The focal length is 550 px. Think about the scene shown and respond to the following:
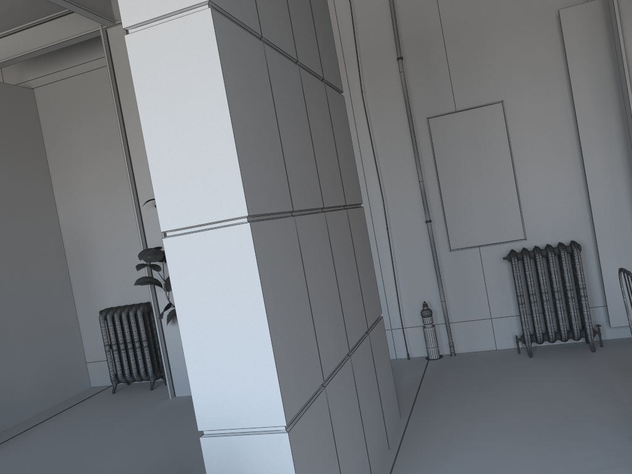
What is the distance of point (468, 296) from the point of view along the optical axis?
5.39 meters

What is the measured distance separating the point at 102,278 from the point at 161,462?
3.21 metres

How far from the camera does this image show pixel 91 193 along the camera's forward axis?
660 centimetres

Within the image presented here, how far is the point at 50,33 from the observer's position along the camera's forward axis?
5831 millimetres

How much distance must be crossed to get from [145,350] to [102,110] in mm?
2843

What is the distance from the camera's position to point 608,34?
4.70m

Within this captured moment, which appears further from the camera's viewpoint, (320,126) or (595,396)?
(595,396)

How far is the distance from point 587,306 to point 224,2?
4057mm

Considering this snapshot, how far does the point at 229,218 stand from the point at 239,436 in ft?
2.83

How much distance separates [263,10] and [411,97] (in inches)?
120

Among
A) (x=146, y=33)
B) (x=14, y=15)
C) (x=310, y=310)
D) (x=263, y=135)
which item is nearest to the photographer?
(x=146, y=33)

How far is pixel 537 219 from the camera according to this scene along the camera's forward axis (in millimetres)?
5148

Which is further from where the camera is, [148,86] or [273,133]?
[273,133]

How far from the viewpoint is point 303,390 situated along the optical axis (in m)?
2.32

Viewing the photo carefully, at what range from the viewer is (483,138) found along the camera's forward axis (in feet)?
17.1

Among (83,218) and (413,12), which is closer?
(413,12)

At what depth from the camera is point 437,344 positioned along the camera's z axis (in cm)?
545

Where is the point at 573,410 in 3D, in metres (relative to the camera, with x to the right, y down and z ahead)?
(1.73, 1.16, 3.67)

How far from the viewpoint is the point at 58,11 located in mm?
6039

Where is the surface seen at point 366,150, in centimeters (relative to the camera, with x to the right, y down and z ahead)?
(51, -88, 558)

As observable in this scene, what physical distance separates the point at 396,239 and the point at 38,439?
12.8ft

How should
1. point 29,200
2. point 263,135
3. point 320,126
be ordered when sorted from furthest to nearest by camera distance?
point 29,200
point 320,126
point 263,135

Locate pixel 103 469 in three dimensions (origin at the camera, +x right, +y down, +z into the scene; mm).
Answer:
(-1584, 1741, 4090)
